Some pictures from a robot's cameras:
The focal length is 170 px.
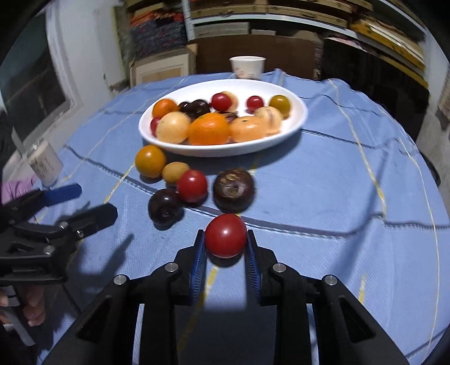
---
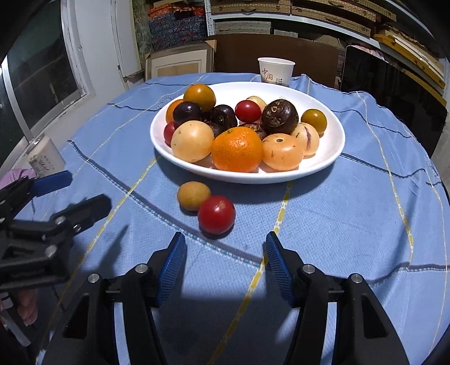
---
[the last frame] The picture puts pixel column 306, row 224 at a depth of 5 inches.
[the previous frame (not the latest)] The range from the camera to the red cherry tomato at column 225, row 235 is 4 inches.
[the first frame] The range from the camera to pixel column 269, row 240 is 5 inches.
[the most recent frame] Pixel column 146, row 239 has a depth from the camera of 5 inches.
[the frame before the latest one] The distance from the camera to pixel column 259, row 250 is 4 inches.
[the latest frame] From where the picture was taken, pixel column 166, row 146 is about 7 inches away.
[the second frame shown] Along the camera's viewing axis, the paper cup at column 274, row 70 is 10 inches out.
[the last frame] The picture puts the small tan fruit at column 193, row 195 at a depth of 5 inches.
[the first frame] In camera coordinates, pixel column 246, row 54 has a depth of 35 inches.
